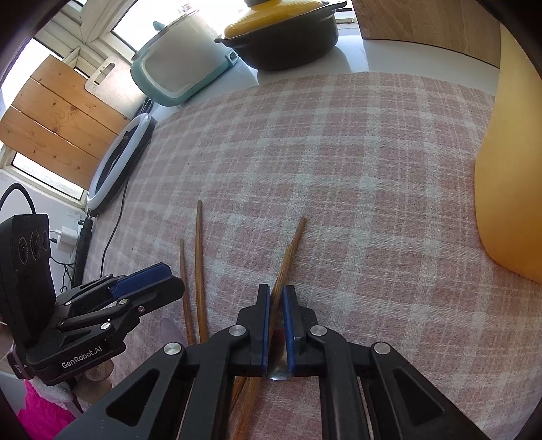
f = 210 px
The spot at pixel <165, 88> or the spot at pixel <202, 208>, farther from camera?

The spot at pixel <165, 88>, I'd say.

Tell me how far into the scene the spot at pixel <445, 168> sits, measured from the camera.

Roughly 10.4 centimeters.

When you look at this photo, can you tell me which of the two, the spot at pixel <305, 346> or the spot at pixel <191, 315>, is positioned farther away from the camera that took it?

That's the spot at pixel <191, 315>.

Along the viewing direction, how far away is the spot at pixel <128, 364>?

That's 17.9 centimeters.

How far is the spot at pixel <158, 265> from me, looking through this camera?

Approximately 16.2 centimeters.

